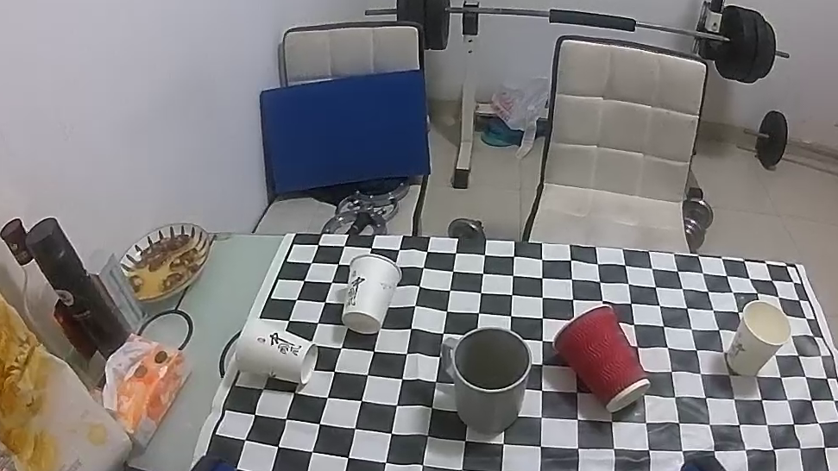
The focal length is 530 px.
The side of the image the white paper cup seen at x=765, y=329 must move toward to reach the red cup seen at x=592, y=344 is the left.
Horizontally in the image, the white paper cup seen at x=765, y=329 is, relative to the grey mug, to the right.
